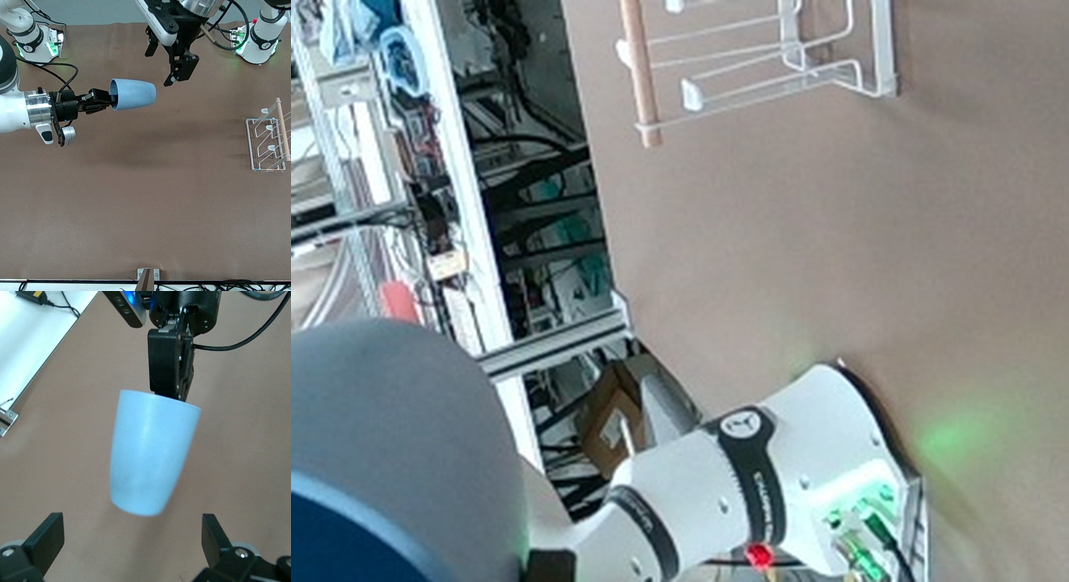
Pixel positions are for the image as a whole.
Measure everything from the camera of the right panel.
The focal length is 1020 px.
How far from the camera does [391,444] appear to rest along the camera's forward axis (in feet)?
0.471

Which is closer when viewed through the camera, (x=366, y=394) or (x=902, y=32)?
(x=366, y=394)

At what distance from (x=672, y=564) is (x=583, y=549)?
0.081 m

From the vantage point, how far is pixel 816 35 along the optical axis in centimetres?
84.2

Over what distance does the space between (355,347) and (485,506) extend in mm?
41

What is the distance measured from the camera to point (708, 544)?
908 mm

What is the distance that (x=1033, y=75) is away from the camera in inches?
25.16

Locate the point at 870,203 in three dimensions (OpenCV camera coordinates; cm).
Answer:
(15.7, -7.4, 85.8)

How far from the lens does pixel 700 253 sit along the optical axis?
1.239 metres

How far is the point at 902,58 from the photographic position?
75.0 cm

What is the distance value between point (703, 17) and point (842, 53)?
19.6 centimetres

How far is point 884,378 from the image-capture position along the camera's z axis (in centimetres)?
93.2

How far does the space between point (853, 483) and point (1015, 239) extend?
0.310 m

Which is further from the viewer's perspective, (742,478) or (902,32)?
(742,478)

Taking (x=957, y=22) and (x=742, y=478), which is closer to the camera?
(x=957, y=22)

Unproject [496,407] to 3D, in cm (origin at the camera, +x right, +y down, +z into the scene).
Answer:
(-3.5, 2.2, 19.0)

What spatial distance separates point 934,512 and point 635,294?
68.9 centimetres

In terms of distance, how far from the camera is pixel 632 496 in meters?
0.903

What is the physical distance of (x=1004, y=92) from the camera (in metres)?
0.666

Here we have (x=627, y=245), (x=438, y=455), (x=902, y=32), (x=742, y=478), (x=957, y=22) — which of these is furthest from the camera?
(x=627, y=245)

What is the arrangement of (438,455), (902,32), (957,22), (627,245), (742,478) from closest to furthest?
(438,455)
(957,22)
(902,32)
(742,478)
(627,245)

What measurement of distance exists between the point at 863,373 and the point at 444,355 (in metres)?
0.808

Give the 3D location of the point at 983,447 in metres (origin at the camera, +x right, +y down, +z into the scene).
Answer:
(0.235, 0.121, 0.823)
